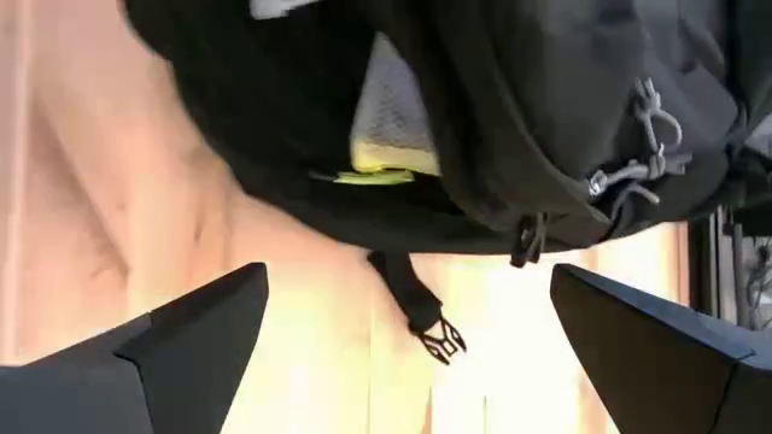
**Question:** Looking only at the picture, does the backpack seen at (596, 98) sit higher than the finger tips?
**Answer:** Yes.

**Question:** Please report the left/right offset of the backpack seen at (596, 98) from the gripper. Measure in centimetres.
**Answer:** 6 cm to the right, roughly.

